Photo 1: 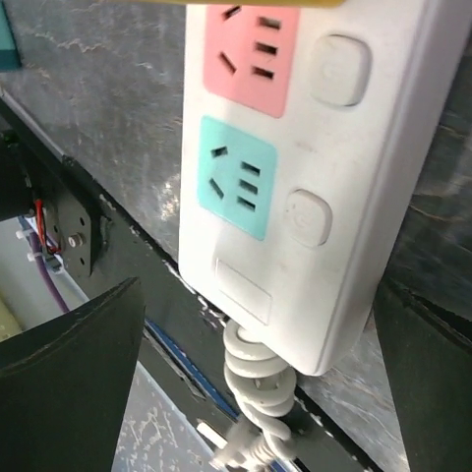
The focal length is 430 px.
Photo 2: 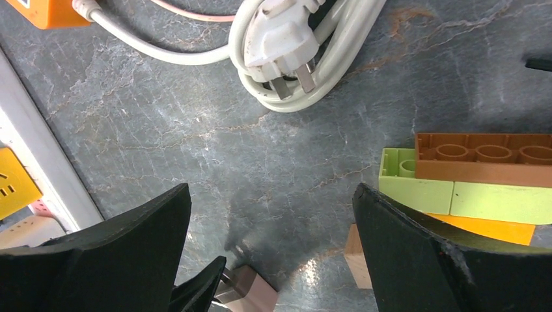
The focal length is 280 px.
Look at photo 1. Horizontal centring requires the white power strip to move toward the left.
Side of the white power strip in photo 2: left.
